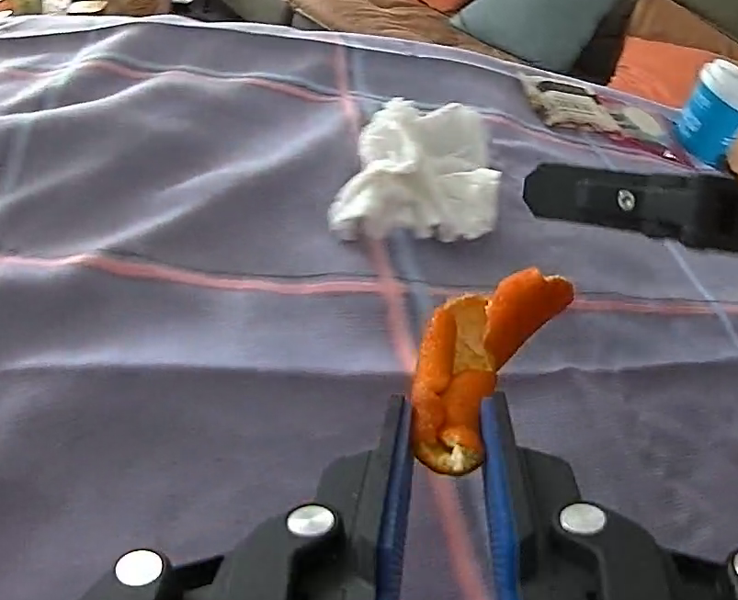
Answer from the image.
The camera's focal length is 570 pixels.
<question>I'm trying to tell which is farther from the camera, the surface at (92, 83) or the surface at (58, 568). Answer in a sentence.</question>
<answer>Looking at the surface at (92, 83) and the surface at (58, 568), the one further back is the surface at (92, 83).</answer>
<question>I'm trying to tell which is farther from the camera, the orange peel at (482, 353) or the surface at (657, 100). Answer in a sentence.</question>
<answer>Looking at the orange peel at (482, 353) and the surface at (657, 100), the one further back is the surface at (657, 100).</answer>
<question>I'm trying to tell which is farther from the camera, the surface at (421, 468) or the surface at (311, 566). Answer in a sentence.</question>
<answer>Looking at the surface at (421, 468) and the surface at (311, 566), the one further back is the surface at (421, 468).</answer>
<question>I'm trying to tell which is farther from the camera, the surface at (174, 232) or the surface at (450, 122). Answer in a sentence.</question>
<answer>Looking at the surface at (174, 232) and the surface at (450, 122), the one further back is the surface at (450, 122).</answer>
